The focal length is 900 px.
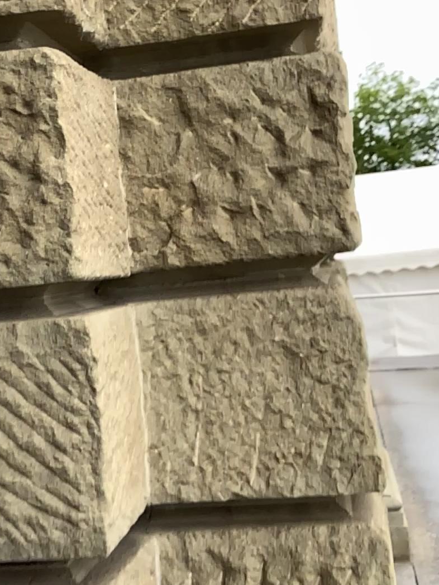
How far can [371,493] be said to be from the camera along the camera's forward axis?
195 cm

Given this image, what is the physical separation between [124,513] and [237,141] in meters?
0.82

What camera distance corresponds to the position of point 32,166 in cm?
164

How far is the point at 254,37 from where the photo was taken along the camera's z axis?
1.99 metres

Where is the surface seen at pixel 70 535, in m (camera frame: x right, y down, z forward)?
(-0.27, 0.44, 1.65)

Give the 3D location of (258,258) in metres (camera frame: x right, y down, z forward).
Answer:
(0.08, -0.07, 1.95)

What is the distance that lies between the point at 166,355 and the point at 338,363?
14.7 inches

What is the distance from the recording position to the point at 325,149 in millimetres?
1916

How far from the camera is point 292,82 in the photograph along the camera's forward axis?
1928mm

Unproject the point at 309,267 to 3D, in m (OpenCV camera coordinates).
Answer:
(0.19, -0.06, 1.97)

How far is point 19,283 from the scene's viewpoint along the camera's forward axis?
1.66m

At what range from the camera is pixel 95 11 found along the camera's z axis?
1.84m

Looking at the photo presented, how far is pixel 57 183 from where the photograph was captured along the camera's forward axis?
1633mm

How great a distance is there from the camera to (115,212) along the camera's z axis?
6.31ft

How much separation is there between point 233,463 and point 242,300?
36 centimetres
